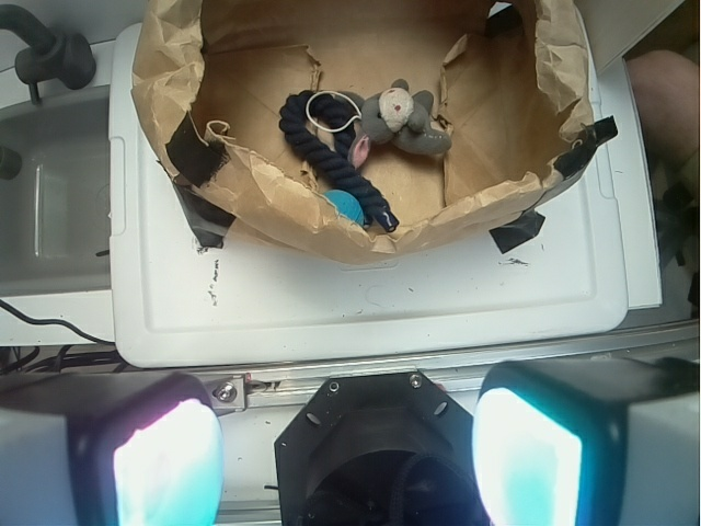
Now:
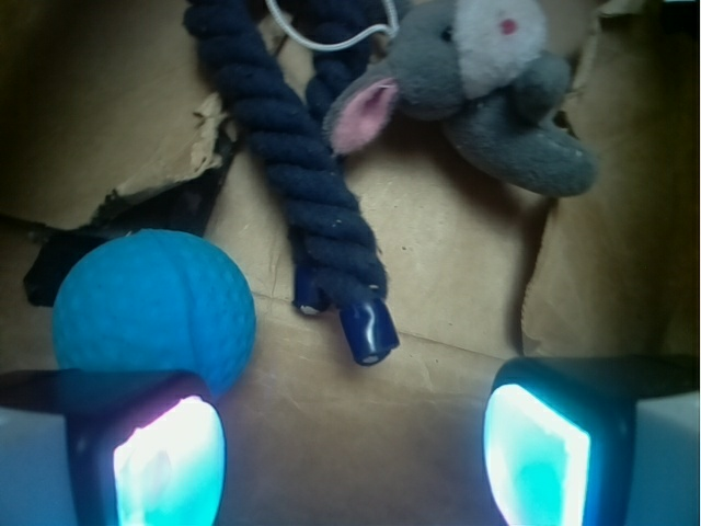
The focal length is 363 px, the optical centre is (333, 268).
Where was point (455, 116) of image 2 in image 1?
[393, 139]
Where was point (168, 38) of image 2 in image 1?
[272, 144]
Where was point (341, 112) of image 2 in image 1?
[352, 153]
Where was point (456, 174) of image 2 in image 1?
[404, 156]
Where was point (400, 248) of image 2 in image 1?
[391, 193]
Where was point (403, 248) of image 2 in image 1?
[392, 193]
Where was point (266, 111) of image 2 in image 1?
[328, 162]
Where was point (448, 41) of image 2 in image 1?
[380, 118]
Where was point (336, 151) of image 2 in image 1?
[356, 167]
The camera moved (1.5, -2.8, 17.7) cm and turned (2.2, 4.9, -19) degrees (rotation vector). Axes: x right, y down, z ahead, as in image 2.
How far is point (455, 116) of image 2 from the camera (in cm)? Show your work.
In image 1: (393, 139)
Lens distortion: small
Corrected for the turn = (393, 139) rotated by (-2.2, -4.9, 19) degrees = (397, 177)
Parallax in y = 177 - 116 = 61 px
Pixels from centre = 177 - 268 = -91 px
Depth = (focal length * move down - pixels from centre * move ahead) / parallax = (363 * (-2.8) - (-91) * 17.7) / 61 = (-1016.4 - (-1610.7)) / 61 = 594.3 / 61 = 9.7 cm
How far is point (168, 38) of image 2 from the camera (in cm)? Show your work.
In image 1: (272, 144)
Lens distortion: too large to triangulate
Depth: about 11.5 cm
